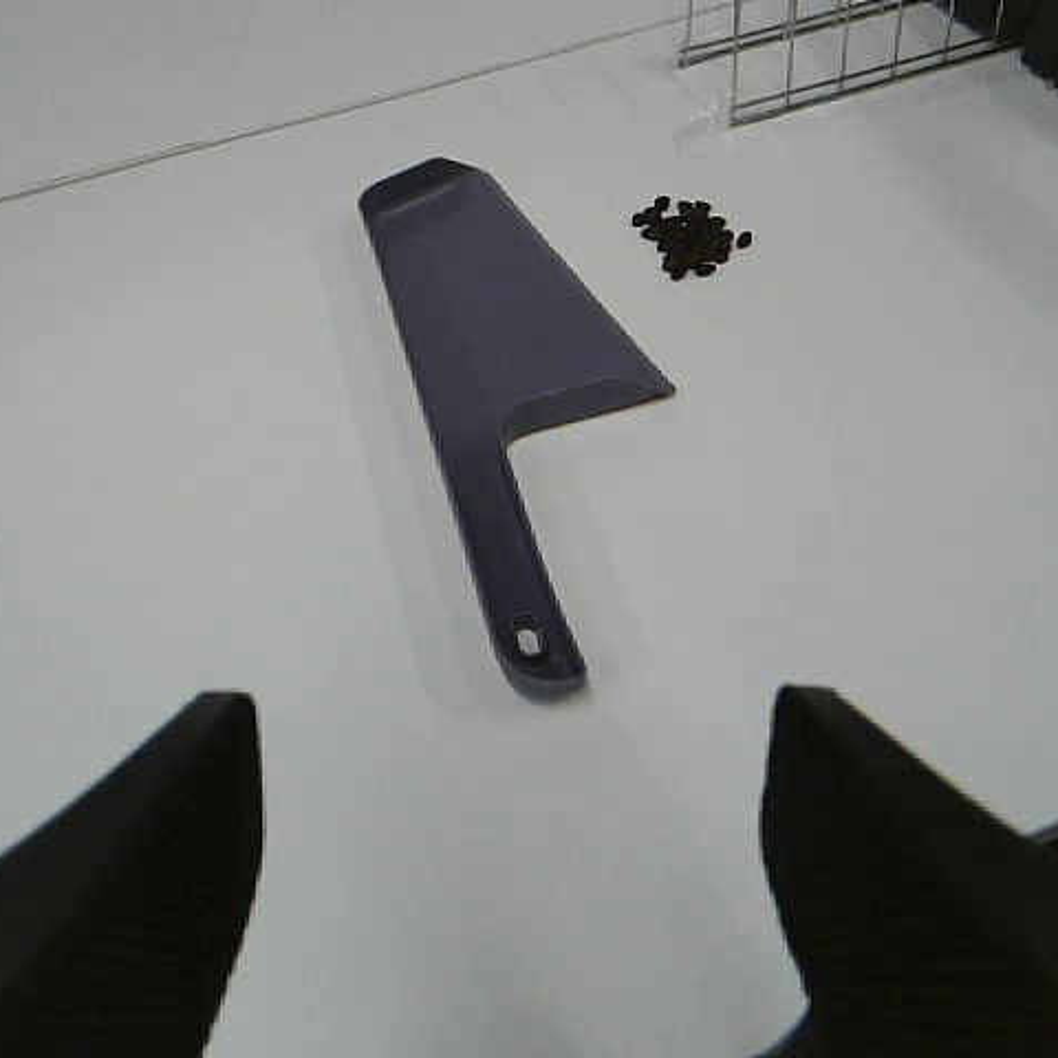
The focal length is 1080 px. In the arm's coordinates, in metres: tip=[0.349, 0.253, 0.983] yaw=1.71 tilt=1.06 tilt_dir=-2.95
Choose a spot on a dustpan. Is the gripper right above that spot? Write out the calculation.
Dustpan: pixel (503, 355)
Going straight down, the gripper lands: below the image
Error right in the image ~ -0.020 m
Error up in the image ~ 0.338 m
Image right, in the arm's axes = (cos(yaw), sin(yaw)) = (cos(1.71), sin(1.71)) = (-0.139, 0.990)
Image up, in the arm's axes = (-sin(yaw), cos(yaw)) = (-0.990, -0.139)
Move = error right * image right + error up * image up = -0.020 * (-0.139, 0.990) + 0.338 * (-0.990, -0.139) = (-0.332, -0.067) m
Target = tip + move = (0.349, 0.253) + (-0.332, -0.067) = (0.017, 0.186) m
Length of the move = sqrt((-0.332)**2 + (-0.067)**2) = 0.339 m
Lined up (within 0.02 m)? 0.339 >= 0.02, so no
